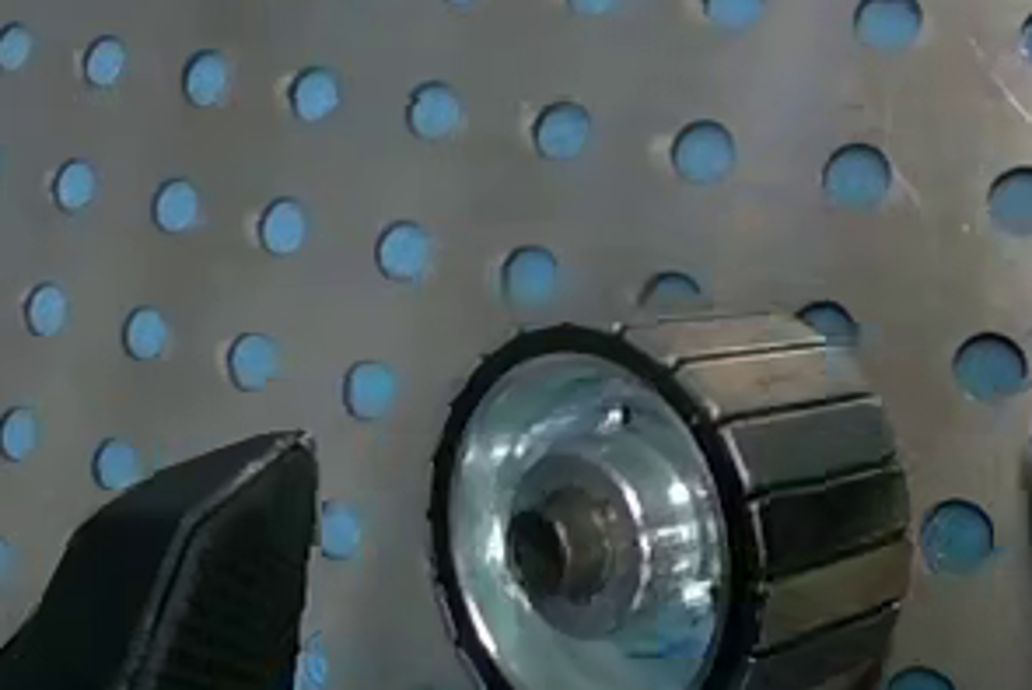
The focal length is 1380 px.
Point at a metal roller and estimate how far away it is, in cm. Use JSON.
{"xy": [666, 502], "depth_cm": 10.0}
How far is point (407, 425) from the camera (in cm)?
14.3
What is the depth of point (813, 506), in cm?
10.3
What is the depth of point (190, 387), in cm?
15.7
